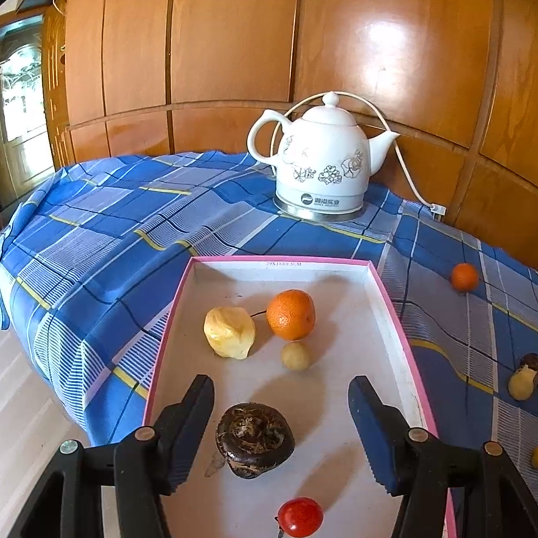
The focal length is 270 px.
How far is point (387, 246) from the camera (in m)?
0.333
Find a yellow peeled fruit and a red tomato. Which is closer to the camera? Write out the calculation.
Yellow peeled fruit: at (229, 327), depth ≈ 20.0 cm
Red tomato: at (300, 516), depth ≈ 11.8 cm
Compare the depths: 11.8 < 20.0
Closer: red tomato
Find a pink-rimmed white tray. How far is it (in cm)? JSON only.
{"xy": [219, 516], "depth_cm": 13.1}
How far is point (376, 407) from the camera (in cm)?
9.1
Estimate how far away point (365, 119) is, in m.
0.426
